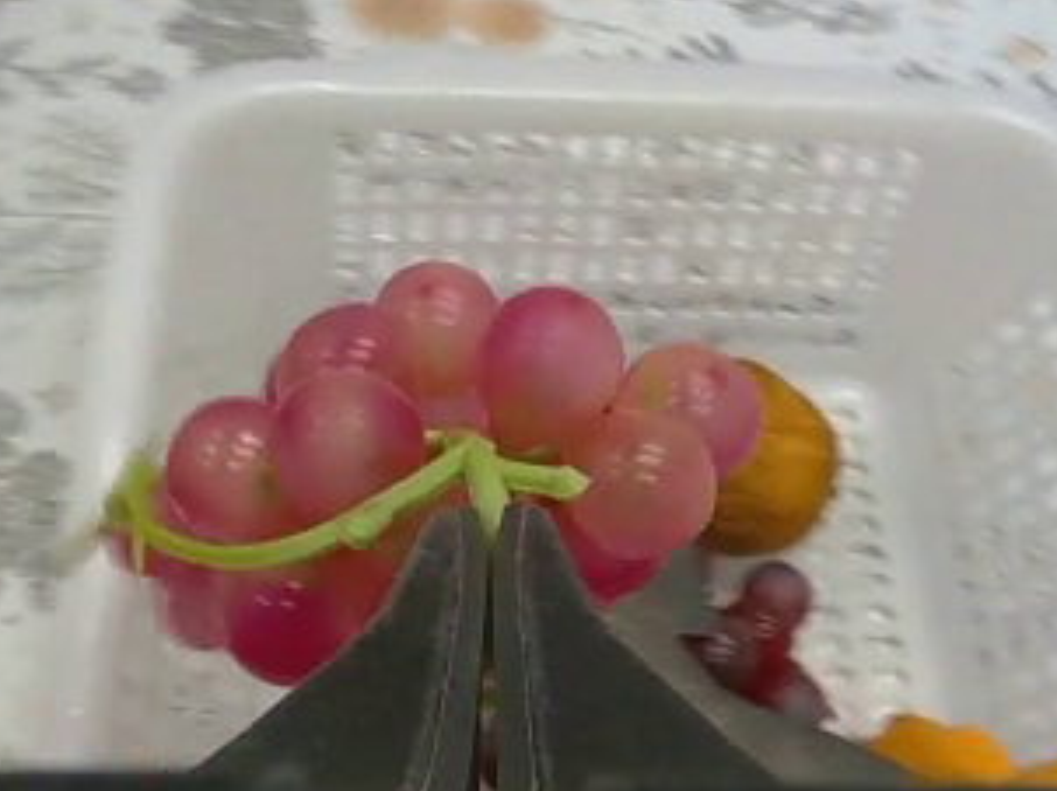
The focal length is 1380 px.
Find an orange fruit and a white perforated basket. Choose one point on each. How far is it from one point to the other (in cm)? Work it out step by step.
Orange fruit: pixel (785, 463), depth ≈ 37.5 cm
White perforated basket: pixel (610, 103), depth ≈ 36.2 cm
Offset across the image ≈ 10.7 cm
Depth offset = 37.5 − 36.2 = 1.3 cm
Total distance = √(offset across the image² + depth offset²) = √(10.7² + 1.3²) = 10.8 cm
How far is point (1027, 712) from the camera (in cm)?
36.6
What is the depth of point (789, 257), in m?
0.407
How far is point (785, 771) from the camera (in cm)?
28.3
